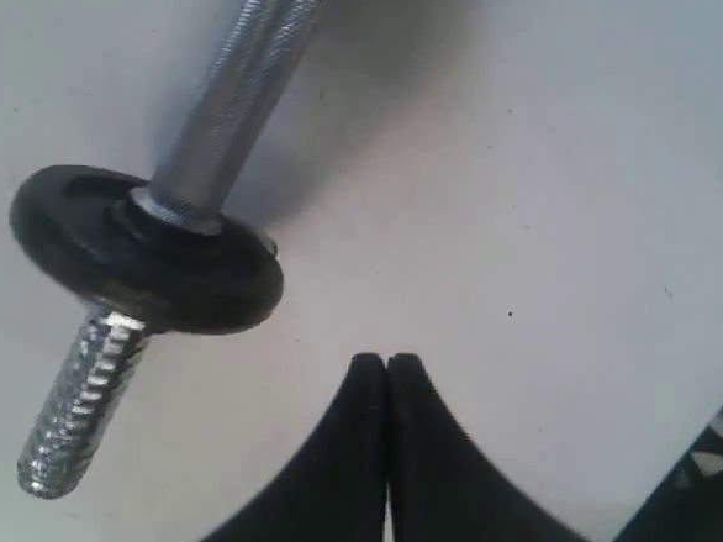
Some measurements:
If the mounted disc at (x=144, y=252) were moved to the opposite side of the gripper, would it then be to the left of the gripper from the camera's view?
(A) yes
(B) no
Answer:
B
If pixels are streamed from the bottom row upward, does the dumbbell bar at (x=236, y=78) arrive after the mounted disc at (x=144, y=252)?
(A) yes
(B) no
Answer:
A
In a 1x2 grid whose cells are indexed by increasing x, which cell contains the mounted disc at (x=144, y=252), column 1 or column 0?
(A) column 1
(B) column 0
Answer:
B
